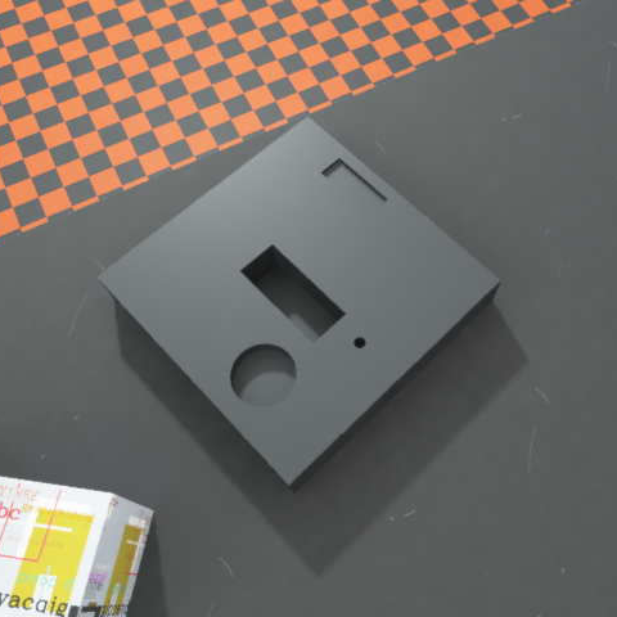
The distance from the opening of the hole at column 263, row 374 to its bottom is 0.5 in.
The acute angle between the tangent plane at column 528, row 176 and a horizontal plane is 0 degrees.
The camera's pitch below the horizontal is 66 degrees.
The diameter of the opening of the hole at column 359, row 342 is 0.3 in.
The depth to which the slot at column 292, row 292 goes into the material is 1.3 in.
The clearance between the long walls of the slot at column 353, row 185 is 0.8 in.
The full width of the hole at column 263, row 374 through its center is 1.8 in.
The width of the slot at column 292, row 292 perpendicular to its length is 1.2 in.
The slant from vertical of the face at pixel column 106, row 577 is 0 degrees.
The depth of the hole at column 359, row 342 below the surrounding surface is 0.6 in.
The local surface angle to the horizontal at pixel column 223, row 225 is 0 degrees.
